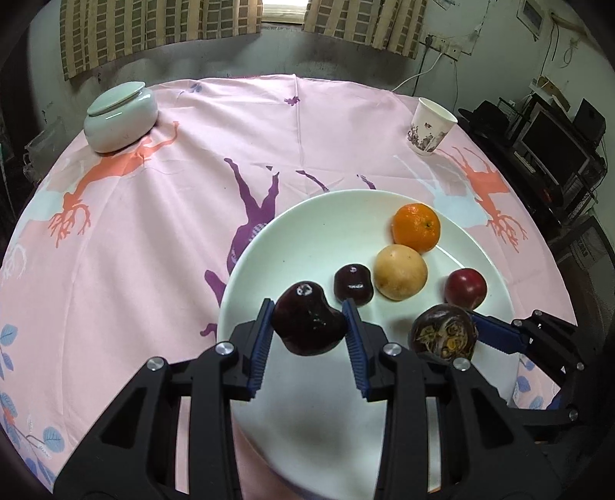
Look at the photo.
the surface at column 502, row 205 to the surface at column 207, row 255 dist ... 42.6 cm
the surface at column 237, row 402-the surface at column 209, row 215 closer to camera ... the surface at column 237, row 402
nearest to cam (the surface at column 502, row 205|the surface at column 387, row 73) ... the surface at column 502, row 205
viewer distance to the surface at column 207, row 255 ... 18.4 cm
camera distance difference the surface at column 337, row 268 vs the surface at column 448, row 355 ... 8.9 cm
